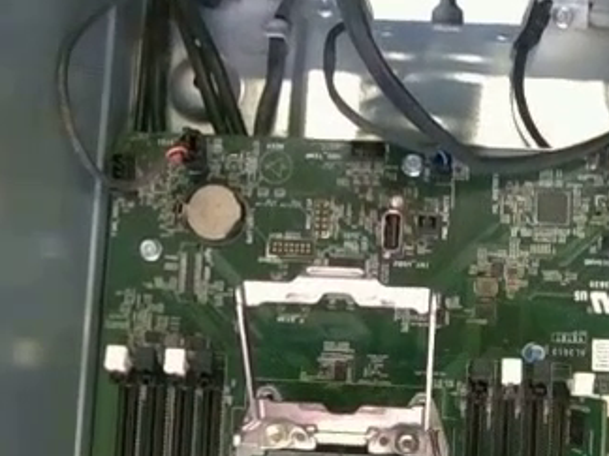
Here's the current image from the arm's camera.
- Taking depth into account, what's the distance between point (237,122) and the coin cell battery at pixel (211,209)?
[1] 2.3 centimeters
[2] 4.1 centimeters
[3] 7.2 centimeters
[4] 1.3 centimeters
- [2]
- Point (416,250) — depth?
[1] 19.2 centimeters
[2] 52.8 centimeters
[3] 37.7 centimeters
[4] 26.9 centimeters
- [4]
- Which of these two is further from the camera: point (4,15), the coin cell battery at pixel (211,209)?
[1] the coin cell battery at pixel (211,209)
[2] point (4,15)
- [1]
